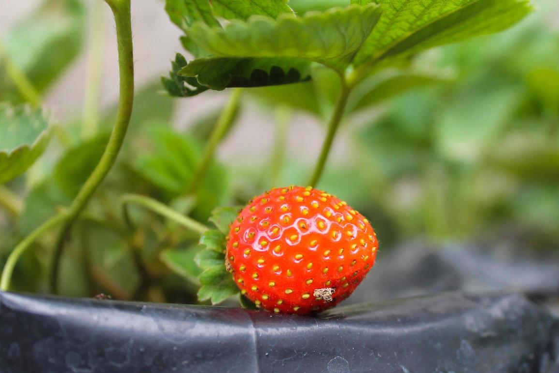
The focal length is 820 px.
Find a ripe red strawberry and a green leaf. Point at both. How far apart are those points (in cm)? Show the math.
Ripe red strawberry: pixel (299, 250), depth ≈ 17.5 cm
Green leaf: pixel (291, 35), depth ≈ 15.7 cm
Difference in the image plane ≈ 4.1 cm
Depth difference = 17.5 − 15.7 = 1.8 cm
Distance = √(difference in the image plane² + depth difference²) = √(4.1² + 1.8²) = 4.5 cm
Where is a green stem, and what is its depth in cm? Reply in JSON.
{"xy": [330, 131], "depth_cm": 20.7}
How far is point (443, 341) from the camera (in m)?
0.195
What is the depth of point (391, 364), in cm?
18.4
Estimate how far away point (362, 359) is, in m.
0.181
